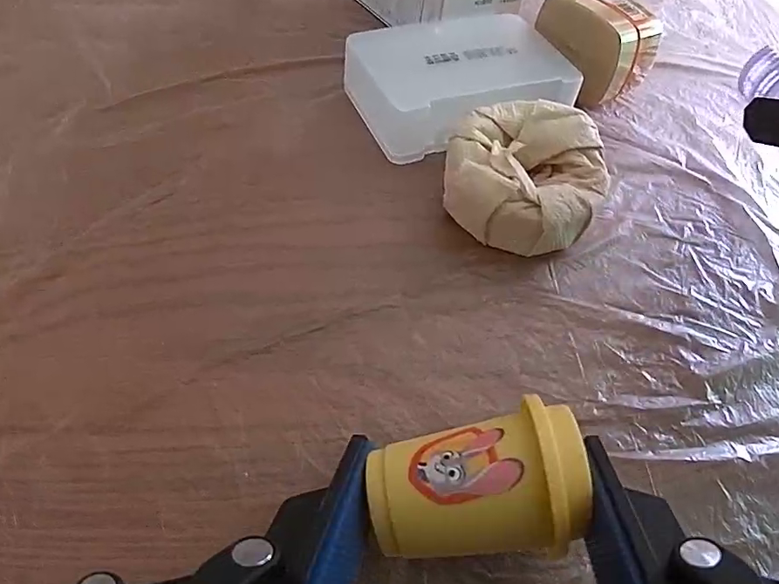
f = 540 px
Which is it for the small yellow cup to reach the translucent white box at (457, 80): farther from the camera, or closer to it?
farther

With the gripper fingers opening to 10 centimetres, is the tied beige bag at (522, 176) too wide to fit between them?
Nope.

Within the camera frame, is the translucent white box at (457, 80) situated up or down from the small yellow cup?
up

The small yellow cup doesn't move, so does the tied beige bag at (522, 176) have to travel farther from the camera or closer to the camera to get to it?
closer

